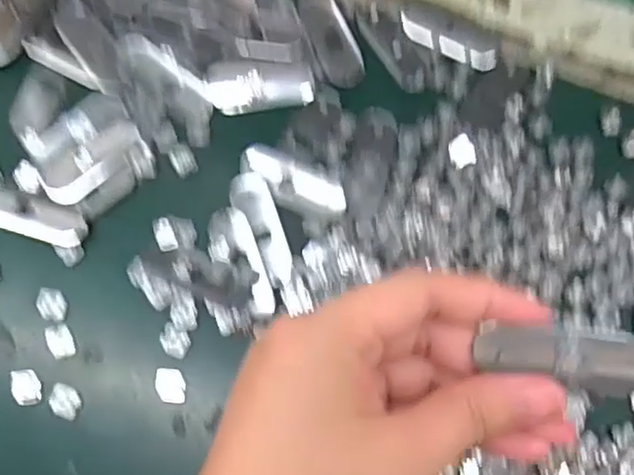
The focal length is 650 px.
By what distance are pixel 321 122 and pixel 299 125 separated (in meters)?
0.011

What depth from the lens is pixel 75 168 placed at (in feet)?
0.998

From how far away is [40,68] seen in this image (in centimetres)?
32.4

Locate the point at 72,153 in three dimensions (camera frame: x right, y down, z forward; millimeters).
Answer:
(-112, -37, 306)

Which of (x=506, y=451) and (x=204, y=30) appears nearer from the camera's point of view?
(x=506, y=451)

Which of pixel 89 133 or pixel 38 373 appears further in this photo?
pixel 89 133

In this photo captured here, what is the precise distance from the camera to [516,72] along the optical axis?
1.080ft

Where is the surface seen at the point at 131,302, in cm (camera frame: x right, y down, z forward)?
(-8.2, 2.9, 28.4)

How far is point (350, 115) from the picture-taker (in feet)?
1.048

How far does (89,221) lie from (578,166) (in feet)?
0.745

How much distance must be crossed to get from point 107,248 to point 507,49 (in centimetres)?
21.3

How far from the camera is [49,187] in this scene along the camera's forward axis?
300 millimetres

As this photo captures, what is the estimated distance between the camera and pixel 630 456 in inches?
10.28

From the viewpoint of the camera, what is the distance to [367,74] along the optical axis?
0.328 meters

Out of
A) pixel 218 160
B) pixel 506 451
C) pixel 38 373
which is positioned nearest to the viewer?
pixel 506 451

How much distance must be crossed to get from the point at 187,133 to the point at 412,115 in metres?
0.106

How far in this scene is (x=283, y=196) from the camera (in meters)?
0.301

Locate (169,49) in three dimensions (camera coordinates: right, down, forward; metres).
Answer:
(-0.070, -0.086, 0.322)

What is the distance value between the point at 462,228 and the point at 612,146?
0.085 m

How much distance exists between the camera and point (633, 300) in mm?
287

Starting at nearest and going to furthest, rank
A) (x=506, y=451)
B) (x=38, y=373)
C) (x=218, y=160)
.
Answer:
(x=506, y=451)
(x=38, y=373)
(x=218, y=160)

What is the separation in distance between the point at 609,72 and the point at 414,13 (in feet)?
0.329

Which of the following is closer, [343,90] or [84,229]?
[84,229]
